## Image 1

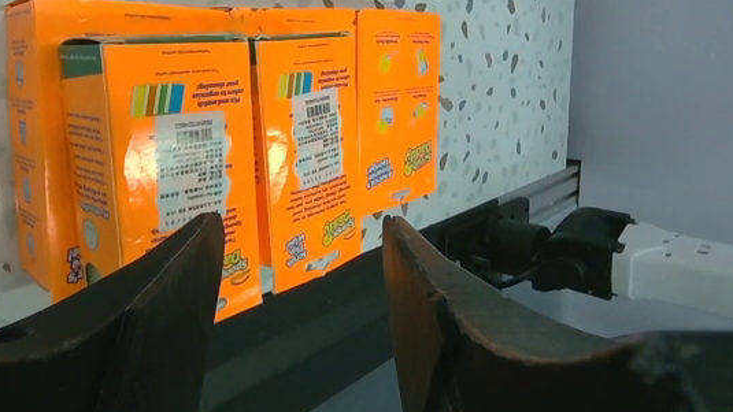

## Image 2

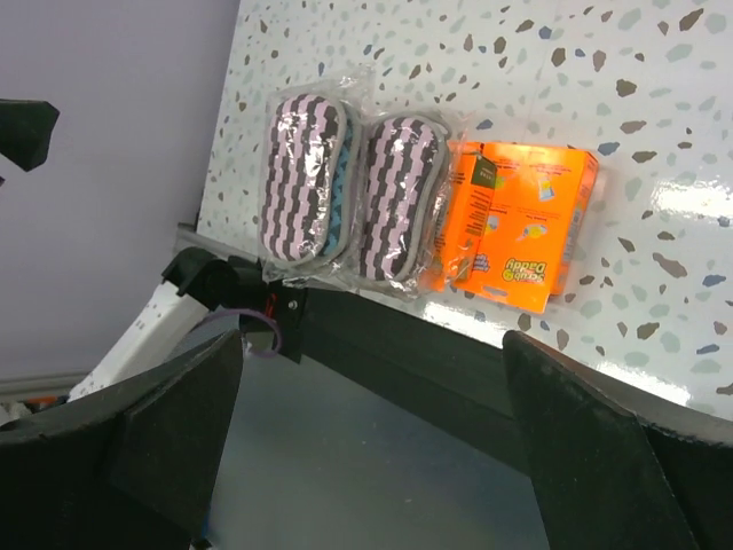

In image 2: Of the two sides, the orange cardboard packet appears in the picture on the right.
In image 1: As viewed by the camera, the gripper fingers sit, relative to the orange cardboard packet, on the right.
